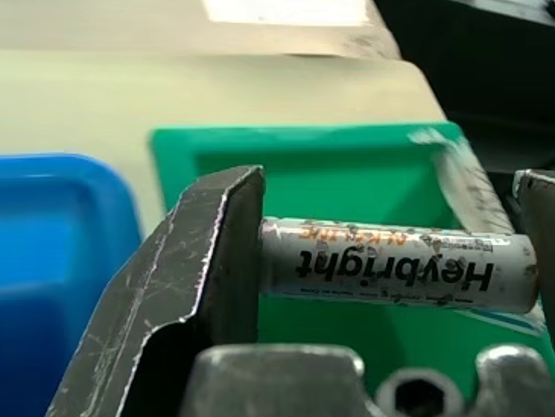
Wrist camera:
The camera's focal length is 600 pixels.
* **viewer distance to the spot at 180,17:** 13 inches
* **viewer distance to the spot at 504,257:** 4 inches
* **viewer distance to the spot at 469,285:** 4 inches
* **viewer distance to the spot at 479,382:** 2 inches
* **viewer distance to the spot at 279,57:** 13 inches
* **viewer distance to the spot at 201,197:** 3 inches
